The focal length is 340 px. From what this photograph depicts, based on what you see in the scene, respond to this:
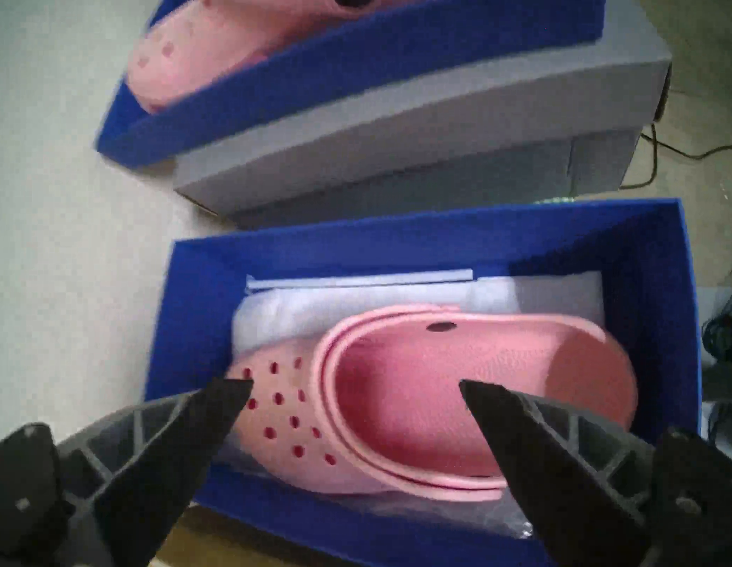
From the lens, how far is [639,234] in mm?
154

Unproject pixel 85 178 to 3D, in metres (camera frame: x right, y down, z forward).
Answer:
(-0.201, -0.077, 0.216)

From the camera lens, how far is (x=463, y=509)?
17.5cm

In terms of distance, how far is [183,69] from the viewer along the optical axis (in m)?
0.160

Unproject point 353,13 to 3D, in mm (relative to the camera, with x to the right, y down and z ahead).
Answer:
(-5, -108, 126)

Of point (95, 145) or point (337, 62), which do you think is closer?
point (337, 62)

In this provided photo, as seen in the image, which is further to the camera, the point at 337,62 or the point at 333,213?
the point at 333,213

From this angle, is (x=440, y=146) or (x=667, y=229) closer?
(x=667, y=229)

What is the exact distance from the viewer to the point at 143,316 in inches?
10.39

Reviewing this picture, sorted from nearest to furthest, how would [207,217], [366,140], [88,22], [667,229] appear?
[667,229] < [366,140] < [88,22] < [207,217]

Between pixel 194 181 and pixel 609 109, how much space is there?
22.9 cm

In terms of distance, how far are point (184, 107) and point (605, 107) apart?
21.0 centimetres

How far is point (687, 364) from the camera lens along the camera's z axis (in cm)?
11.6

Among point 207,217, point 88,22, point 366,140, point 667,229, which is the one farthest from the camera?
point 207,217

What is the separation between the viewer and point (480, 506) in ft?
0.569

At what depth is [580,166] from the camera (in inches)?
7.45

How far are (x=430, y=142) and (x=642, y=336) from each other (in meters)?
0.146

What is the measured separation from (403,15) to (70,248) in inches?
9.75

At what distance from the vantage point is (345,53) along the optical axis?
0.464ft

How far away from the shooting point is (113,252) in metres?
0.240

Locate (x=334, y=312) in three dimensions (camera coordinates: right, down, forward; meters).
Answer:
(-0.023, 0.022, 0.262)

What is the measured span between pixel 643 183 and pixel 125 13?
136.3cm

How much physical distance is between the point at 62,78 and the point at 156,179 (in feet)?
0.351
